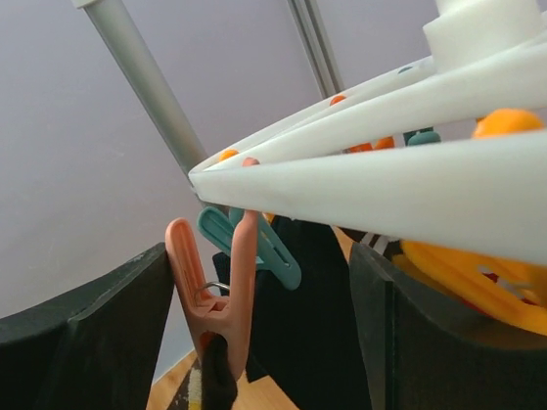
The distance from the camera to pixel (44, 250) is 22.6 inches.
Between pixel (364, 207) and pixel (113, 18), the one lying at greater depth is pixel (113, 18).
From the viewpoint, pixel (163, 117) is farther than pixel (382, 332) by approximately 6.1 inches.
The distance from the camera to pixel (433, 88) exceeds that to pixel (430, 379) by 1.0 inches.
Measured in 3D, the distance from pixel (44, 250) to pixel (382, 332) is 22.9 inches.
